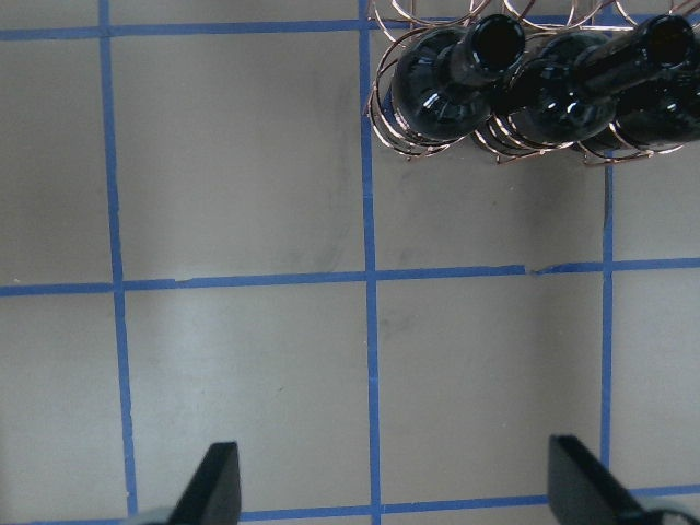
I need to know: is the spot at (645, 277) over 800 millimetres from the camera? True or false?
false
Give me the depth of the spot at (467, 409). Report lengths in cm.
approx. 51.2 centimetres
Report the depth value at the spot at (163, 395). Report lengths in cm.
approx. 49.8 centimetres
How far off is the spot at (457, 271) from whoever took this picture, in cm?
approx. 50.0 centimetres
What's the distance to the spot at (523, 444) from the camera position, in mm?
approx. 517 millimetres
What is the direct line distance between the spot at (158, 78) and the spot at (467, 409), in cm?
approx. 44.1 centimetres
